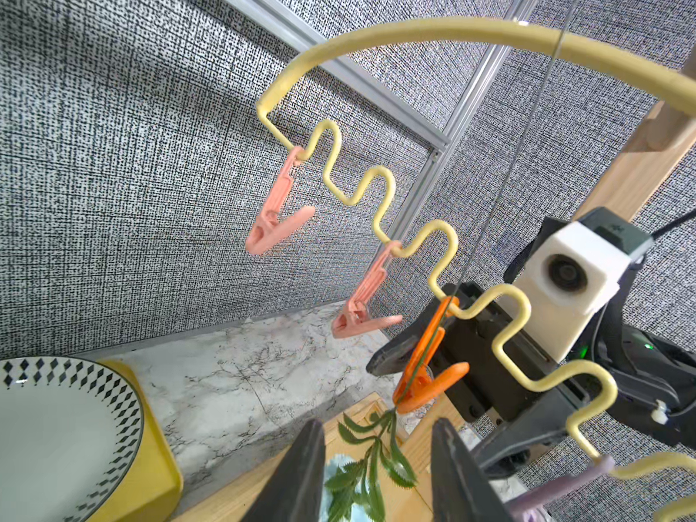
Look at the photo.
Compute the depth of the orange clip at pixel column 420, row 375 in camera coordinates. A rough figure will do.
16 cm
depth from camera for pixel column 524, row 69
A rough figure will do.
60 cm
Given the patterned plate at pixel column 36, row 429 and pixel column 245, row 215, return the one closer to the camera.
the patterned plate at pixel column 36, row 429
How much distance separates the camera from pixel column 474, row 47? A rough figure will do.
60 cm
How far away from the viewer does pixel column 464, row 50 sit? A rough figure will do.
59 cm
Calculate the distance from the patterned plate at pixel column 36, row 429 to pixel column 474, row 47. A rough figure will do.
88 cm
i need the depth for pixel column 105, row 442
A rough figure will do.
35 cm
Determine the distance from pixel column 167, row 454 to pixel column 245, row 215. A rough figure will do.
32 cm
